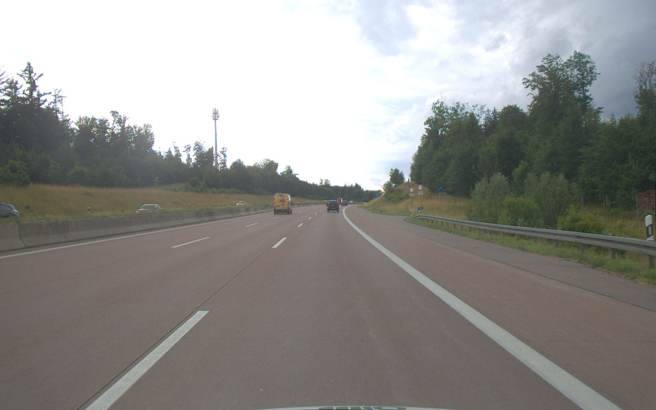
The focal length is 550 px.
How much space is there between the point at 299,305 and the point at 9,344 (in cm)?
381

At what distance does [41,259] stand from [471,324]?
1232 centimetres

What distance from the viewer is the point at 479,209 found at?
134 feet

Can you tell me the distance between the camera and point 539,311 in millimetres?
8165

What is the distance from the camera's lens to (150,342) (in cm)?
605

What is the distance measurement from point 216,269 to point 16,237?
30.1ft

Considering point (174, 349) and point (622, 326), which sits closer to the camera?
point (174, 349)

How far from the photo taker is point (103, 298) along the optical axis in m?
8.91

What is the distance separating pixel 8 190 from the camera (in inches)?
2486

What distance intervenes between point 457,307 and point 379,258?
7.48m

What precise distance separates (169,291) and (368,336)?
14.9ft

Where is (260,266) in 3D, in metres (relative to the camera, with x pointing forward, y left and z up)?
(13.82, 1.84, -1.54)

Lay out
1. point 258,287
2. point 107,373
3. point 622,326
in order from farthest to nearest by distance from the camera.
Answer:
point 258,287 → point 622,326 → point 107,373

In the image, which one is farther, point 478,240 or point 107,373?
point 478,240

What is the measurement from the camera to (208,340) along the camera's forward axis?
20.4ft

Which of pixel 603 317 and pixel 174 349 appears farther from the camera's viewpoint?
pixel 603 317

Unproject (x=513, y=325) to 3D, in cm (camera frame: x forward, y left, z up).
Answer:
(723, -236, -154)

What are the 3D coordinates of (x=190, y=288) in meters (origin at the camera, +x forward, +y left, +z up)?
(10.00, 2.58, -1.50)

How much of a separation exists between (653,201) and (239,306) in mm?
49952

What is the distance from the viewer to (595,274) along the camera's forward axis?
12492 mm

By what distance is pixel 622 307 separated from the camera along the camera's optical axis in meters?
8.55

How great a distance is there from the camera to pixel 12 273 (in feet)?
39.7

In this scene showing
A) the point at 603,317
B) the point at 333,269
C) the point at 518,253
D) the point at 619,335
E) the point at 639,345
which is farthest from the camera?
the point at 518,253
